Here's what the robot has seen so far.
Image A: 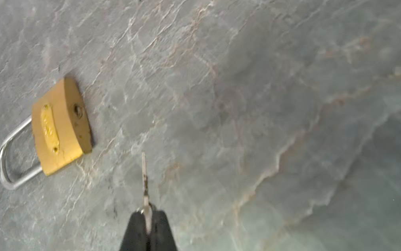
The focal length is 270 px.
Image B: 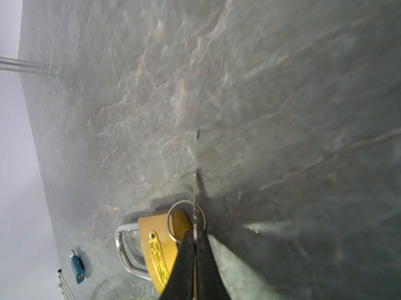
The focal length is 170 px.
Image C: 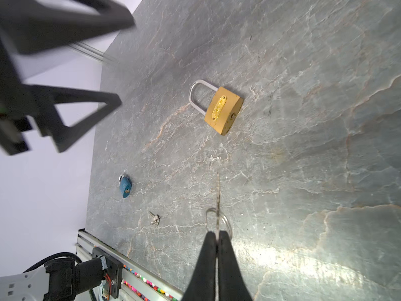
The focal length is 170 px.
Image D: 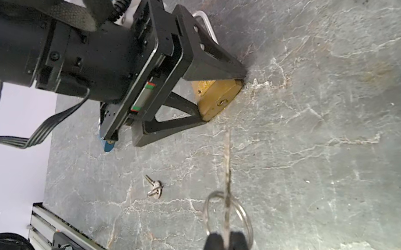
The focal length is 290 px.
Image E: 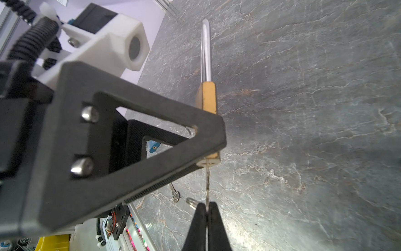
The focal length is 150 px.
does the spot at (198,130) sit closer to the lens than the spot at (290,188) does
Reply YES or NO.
YES
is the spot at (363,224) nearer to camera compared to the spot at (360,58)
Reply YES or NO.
YES
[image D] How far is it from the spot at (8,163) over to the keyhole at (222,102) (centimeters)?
about 67.5cm
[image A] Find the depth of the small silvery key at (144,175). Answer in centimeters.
about 17.2cm
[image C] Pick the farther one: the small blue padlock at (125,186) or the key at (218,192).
the small blue padlock
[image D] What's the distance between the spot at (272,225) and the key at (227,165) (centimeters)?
about 6.0cm
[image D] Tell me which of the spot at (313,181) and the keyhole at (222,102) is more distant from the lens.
the keyhole at (222,102)
